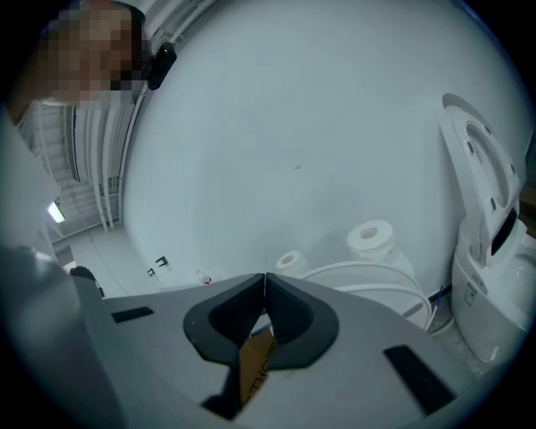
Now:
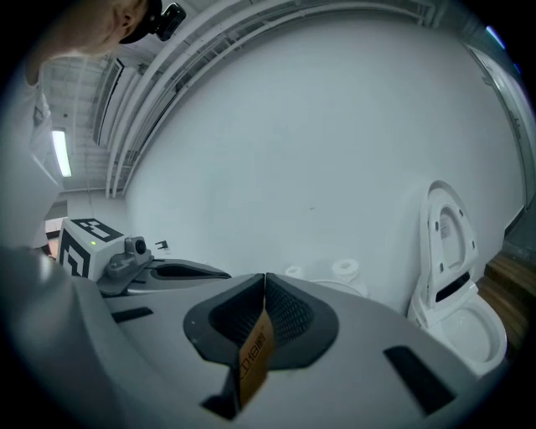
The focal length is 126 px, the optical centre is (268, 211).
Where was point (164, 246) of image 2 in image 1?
[165, 263]
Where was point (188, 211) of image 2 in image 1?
[170, 219]
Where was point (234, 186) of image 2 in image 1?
[201, 173]
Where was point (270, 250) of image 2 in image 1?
[261, 238]
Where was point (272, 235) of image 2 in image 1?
[258, 218]
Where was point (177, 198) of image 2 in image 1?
[159, 209]
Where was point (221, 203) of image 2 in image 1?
[195, 197]
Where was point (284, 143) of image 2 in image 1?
[242, 101]
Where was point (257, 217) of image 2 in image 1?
[234, 201]
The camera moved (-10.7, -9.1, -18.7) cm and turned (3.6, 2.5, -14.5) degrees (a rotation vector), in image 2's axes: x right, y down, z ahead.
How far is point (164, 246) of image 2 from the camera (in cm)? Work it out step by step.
Match in image 1: (165, 263)
Lens distortion: too large to triangulate
Depth by eye ≈ 132.9 cm
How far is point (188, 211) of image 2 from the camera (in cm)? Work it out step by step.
Match in image 1: (170, 219)
Lens distortion: too large to triangulate
Depth by eye ≈ 105.7 cm
